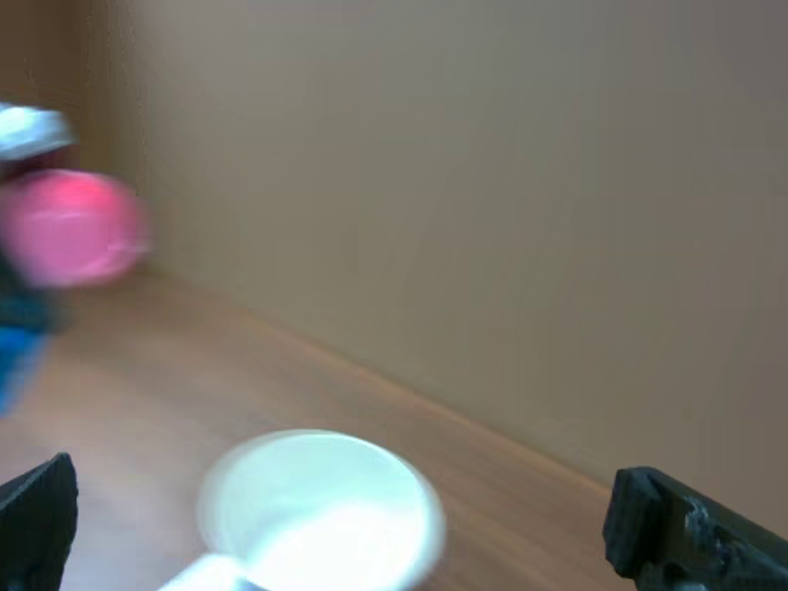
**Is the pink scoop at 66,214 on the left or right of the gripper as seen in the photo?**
left

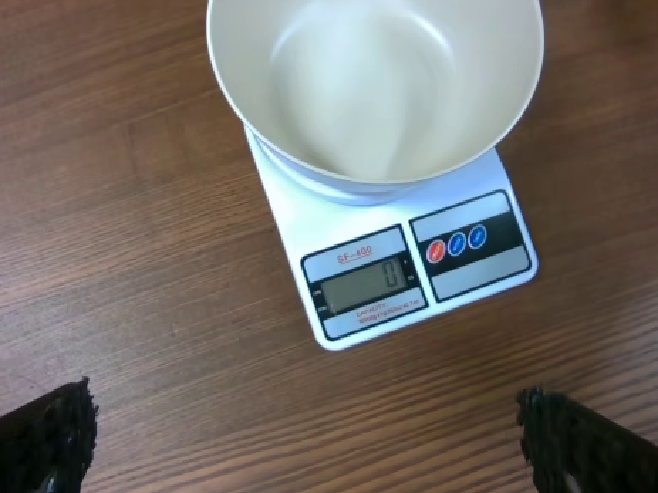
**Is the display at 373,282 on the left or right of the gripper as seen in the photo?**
right

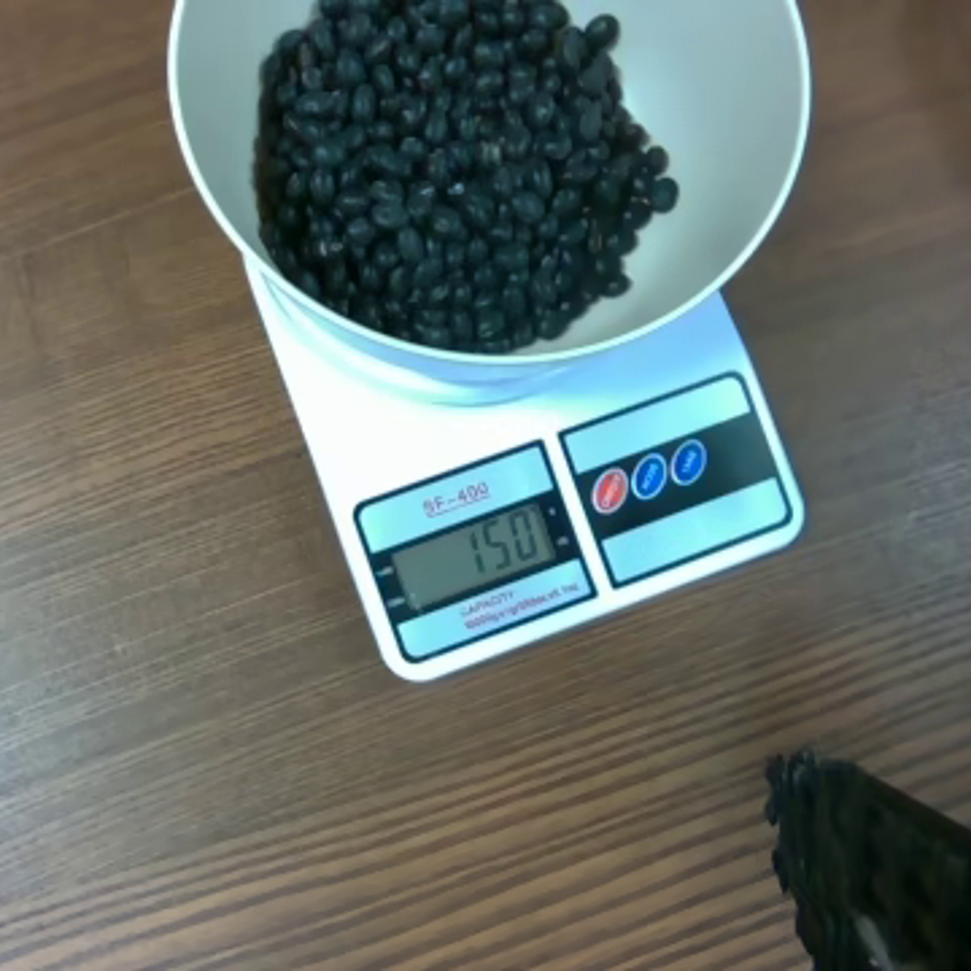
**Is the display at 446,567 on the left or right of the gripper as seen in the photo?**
right

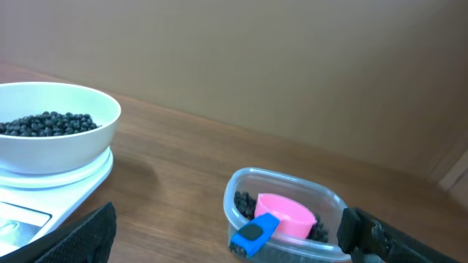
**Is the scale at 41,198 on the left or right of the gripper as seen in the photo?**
left

